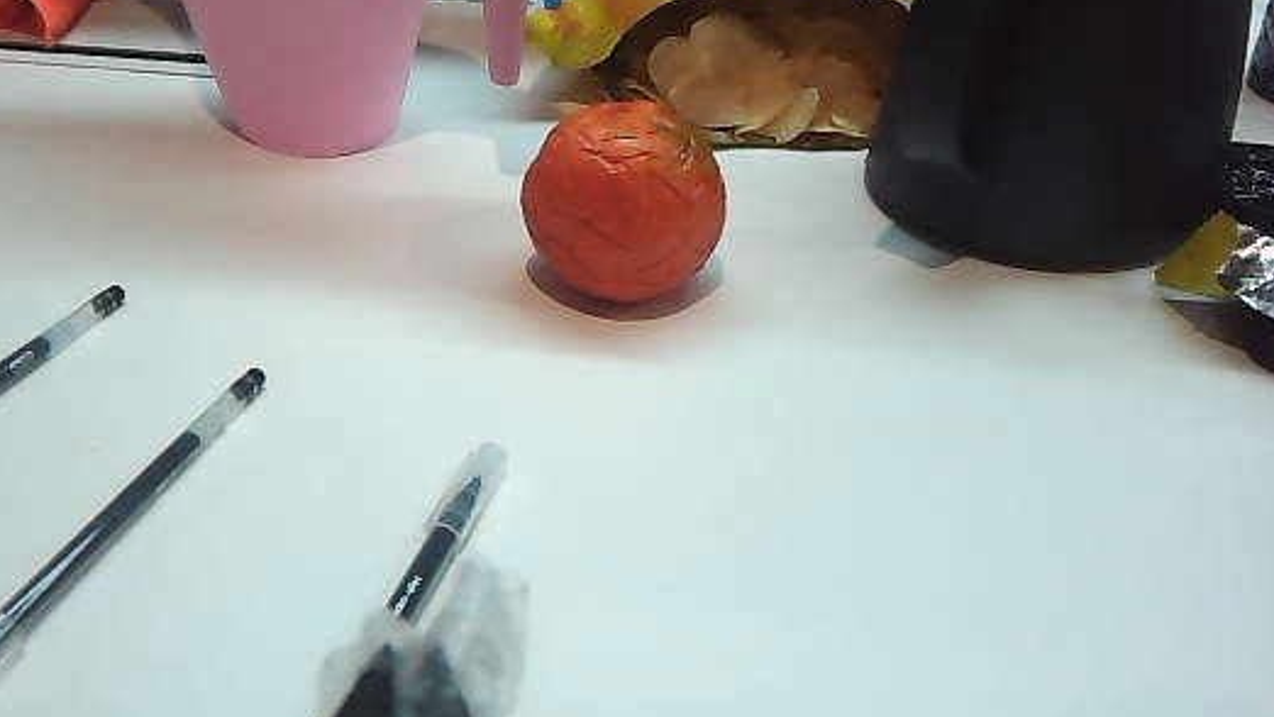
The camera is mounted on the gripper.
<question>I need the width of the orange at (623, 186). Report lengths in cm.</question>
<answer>about 7.1 cm</answer>
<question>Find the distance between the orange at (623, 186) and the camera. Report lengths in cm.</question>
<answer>about 37.7 cm</answer>
